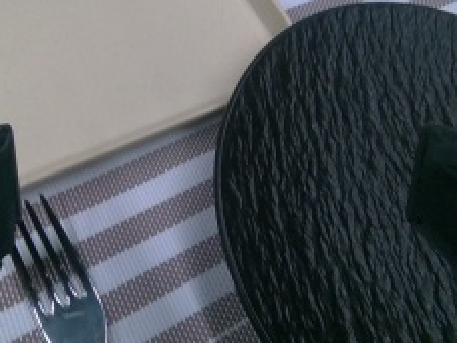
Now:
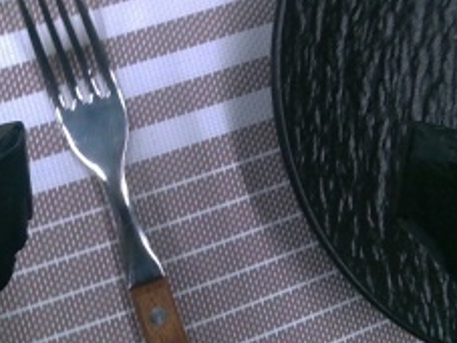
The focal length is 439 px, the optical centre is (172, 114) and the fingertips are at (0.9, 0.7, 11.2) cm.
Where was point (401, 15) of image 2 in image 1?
[319, 177]
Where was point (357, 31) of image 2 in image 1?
[287, 197]
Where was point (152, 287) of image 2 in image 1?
out of view
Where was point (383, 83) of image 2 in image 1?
[323, 237]
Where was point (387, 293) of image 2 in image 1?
out of view
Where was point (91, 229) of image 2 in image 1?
out of view
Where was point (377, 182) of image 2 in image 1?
[346, 331]
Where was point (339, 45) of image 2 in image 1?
[275, 211]
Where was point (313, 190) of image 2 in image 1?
out of view
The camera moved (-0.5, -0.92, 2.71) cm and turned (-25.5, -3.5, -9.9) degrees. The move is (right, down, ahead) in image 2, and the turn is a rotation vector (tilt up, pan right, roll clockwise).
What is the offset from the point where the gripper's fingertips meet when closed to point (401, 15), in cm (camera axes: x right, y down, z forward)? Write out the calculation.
Same point in image 1: (319, 177)
Lens distortion: small
Without the rotation = (319, 177) rotated by (25.5, 3.5, 9.9) degrees = (357, 6)
Shift in x = 357 - 401 = -44 px
Pixels from centre = 357 - 172 = 185 px
Depth = (focal length * move right - pixels from centre * move ahead) / shift = (439 * (-0.5) - 185 * 2.71) / (-44) = (-219.5 - 501.35) / (-44) = -720.85 / (-44) = 16.4 cm
Right of the camera = (x - centre x) * depth / focal length = (401 - 172) * 16.4 / 439 = 8.6 cm
Down from the camera = (y - centre y) * depth / focal length = (15 - 114) * 16.4 / 439 = -3.7 cm
Offset = (right, down, depth) - fingertips = (8.6, -3.7, 16.4) - (0.9, 0.7, 11.2) = (7.7, -4.4, 5.2) cm
If I closed now, would that point be between the fingertips? no
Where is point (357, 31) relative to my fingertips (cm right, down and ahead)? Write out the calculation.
Same point in image 1: (287, 197)
Lens distortion: small
Without the rotation = (287, 197) rotated by (25.5, 3.5, 9.9) degrees = (318, 21)
Shift in x = 318 - 357 = -39 px
Pixels from centre = 318 - 172 = 146 px
Depth = (focal length * move right - pixels from centre * move ahead) / shift = (439 * (-0.5) - 146 * 2.71) / (-39) = (-219.5 - 395.66) / (-39) = -615.16 / (-39) = 15.8 cm
Right of the camera = (x - centre x) * depth / focal length = (357 - 172) * 15.8 / 439 = 6.7 cm
Down from the camera = (y - centre y) * depth / focal length = (31 - 114) * 15.8 / 439 = -3.0 cm
Offset = (right, down, depth) - fingertips = (6.7, -3.0, 15.8) - (0.9, 0.7, 11.2) = (5.8, -3.7, 4.6) cm
If I closed now, would that point be between the fingertips? no
